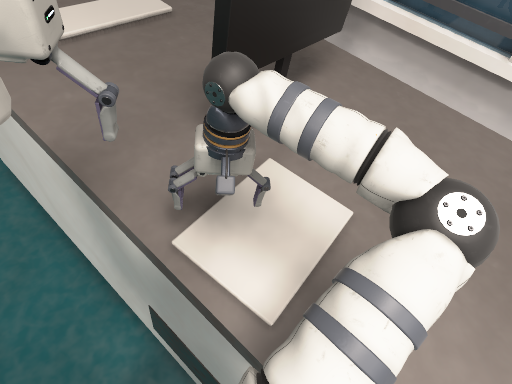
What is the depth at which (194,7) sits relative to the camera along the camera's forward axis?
3.900 feet

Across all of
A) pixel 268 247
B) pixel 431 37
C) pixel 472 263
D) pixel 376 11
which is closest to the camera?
pixel 472 263

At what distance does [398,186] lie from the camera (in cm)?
29.9

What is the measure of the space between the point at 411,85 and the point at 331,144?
1033 millimetres

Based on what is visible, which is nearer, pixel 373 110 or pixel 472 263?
pixel 472 263

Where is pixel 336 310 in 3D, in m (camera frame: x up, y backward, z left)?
(-0.096, -0.268, -0.065)

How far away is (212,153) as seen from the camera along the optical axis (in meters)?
0.439

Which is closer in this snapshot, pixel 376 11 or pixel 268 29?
pixel 268 29

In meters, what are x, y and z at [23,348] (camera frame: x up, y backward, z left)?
(-0.527, -1.119, 0.783)

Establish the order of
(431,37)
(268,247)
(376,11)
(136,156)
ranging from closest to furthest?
(268,247)
(136,156)
(431,37)
(376,11)

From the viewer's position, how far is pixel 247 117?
14.38 inches

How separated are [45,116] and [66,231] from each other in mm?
716

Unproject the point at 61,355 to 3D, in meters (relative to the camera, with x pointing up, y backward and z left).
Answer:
(-0.553, -1.124, 0.658)

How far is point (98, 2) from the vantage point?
1059 mm

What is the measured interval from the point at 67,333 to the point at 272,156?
3.264 feet

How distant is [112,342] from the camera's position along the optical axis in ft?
3.849

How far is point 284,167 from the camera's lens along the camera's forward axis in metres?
0.733

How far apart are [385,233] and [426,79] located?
2.404ft

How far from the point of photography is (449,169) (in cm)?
83.9

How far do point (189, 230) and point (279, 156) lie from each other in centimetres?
28.8

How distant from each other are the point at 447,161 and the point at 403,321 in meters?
0.738

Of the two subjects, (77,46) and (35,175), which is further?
(35,175)

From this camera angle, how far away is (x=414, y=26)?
1008 millimetres
